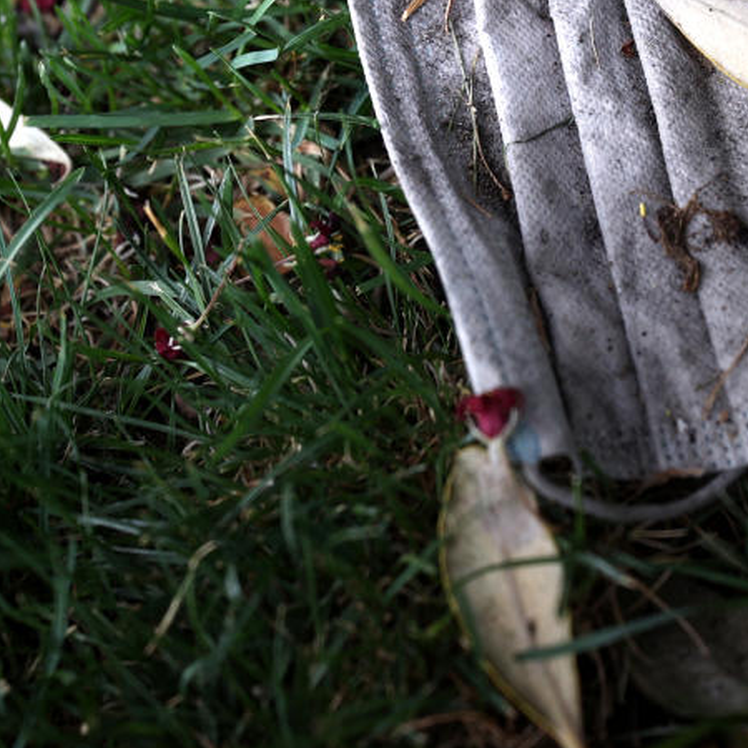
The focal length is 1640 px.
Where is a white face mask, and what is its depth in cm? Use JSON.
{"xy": [604, 98], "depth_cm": 31.5}
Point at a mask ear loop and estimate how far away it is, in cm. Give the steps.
Position in the image: (630, 507)
Edge pixels: (527, 482), (740, 477)
Size in pixels = sqrt((740 - 527)^2 + (482 - 477)^2) = 213 px
True size: about 3.7 cm
Distance from the camera = focal length * true size / size in pixels = 1640 * 3.7 / 213 = 28.5 cm
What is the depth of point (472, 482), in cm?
28.7
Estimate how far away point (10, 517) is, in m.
0.307
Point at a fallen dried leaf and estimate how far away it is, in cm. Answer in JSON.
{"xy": [511, 589], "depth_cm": 27.7}
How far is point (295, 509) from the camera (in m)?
0.288
